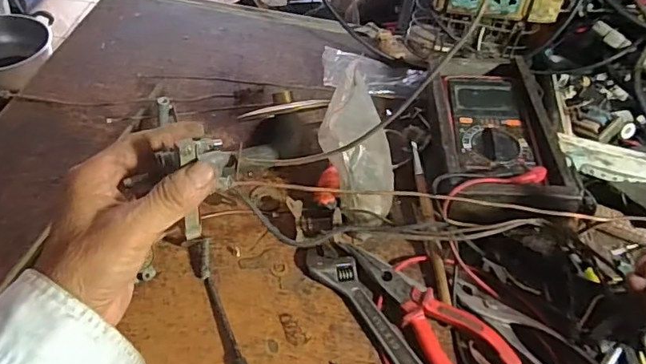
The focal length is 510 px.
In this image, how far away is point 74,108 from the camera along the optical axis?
50.3 cm

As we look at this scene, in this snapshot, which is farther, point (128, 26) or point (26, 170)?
point (128, 26)

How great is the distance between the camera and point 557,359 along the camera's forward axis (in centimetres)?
41.2

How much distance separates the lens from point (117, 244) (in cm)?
28.1

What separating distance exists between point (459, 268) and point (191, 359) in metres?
0.225

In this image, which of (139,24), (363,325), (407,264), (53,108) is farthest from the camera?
(139,24)

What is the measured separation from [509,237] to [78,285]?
35.9cm

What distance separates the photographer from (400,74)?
635 millimetres

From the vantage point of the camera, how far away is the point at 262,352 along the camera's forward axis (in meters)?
0.382

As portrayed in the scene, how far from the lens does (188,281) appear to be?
0.406 m

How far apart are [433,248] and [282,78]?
0.890 feet

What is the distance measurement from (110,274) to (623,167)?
0.507 metres

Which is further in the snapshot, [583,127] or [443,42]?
[443,42]

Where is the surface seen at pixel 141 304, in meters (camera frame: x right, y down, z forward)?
(-0.138, 0.091, 0.386)

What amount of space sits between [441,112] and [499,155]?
68 millimetres

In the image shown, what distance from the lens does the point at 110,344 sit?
0.290m

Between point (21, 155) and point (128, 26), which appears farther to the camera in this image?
point (128, 26)

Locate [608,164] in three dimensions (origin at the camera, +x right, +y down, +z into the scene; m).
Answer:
(0.290, -0.020, 0.544)

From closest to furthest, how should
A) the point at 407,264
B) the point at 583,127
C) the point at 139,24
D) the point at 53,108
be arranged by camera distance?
the point at 407,264 → the point at 53,108 → the point at 583,127 → the point at 139,24

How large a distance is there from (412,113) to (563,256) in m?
0.215

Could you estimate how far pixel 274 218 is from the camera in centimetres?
45.4

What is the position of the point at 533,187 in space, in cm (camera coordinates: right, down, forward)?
(17.8, 0.3, 45.2)

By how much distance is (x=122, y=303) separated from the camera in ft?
1.048
